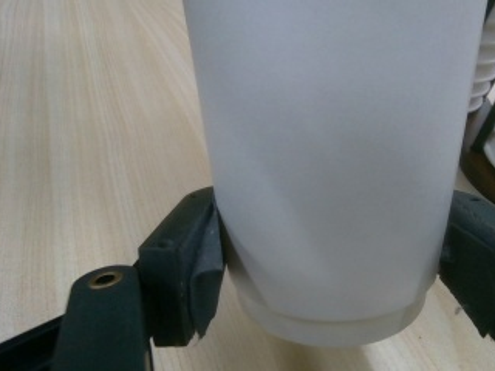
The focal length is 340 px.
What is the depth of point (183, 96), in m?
0.247
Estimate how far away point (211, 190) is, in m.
0.090
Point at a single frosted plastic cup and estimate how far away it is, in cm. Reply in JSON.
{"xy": [334, 155], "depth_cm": 5.9}
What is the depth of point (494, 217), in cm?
7.6
